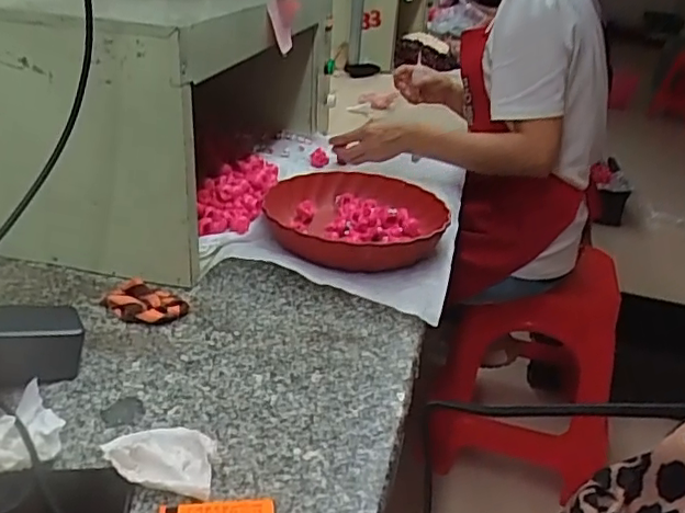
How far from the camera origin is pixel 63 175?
2.390ft

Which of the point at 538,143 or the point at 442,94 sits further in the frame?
the point at 442,94

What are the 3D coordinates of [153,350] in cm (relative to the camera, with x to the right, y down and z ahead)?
(-18.7, 9.3, 63.6)

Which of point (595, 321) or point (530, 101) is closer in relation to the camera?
point (530, 101)

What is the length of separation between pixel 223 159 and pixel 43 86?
38.0cm

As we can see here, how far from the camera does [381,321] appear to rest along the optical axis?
71.4cm

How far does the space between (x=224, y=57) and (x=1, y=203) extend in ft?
1.103

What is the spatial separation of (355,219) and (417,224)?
9.2cm

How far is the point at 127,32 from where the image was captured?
2.081 ft

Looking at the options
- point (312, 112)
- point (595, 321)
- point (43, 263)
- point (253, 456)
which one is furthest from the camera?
point (595, 321)

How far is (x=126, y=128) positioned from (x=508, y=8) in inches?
26.84

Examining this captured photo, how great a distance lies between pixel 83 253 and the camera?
2.445ft

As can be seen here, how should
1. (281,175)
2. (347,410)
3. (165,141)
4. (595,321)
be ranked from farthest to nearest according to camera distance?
(595,321), (281,175), (165,141), (347,410)

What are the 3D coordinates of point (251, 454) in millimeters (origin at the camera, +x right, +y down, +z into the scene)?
(-74, 161, 525)

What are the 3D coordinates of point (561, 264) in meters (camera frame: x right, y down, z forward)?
(0.429, 0.016, 1.263)

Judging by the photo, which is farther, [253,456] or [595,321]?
[595,321]

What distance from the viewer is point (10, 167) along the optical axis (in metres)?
0.780

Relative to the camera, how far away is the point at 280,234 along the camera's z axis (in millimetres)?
789

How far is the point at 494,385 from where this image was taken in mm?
1846

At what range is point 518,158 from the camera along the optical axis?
1105mm

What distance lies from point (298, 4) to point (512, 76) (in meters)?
0.365

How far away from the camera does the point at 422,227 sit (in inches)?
35.50

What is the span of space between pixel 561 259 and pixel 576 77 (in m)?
0.349
